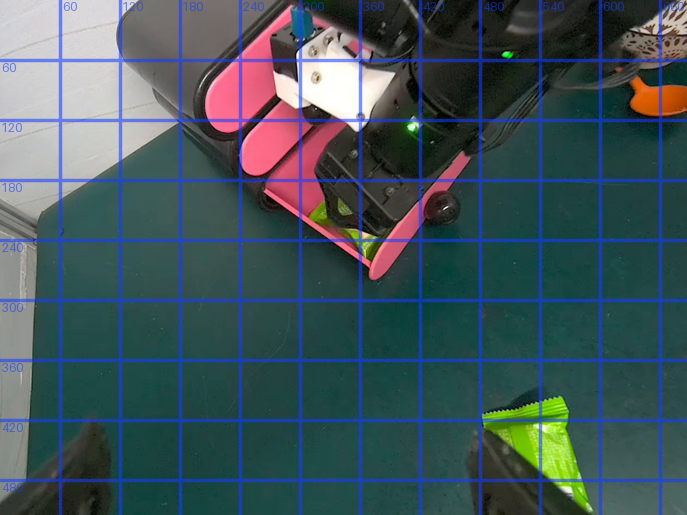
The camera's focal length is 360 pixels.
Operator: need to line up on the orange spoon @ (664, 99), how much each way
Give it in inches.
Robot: right by 13.0 inches and up by 2.0 inches
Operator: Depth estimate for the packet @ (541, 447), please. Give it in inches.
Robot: 9.3 inches
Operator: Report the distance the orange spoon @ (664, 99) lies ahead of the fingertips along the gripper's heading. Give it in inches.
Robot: 10.9 inches
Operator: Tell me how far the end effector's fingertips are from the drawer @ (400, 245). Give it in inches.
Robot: 10.8 inches
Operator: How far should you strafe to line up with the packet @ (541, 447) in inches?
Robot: right by 6.4 inches
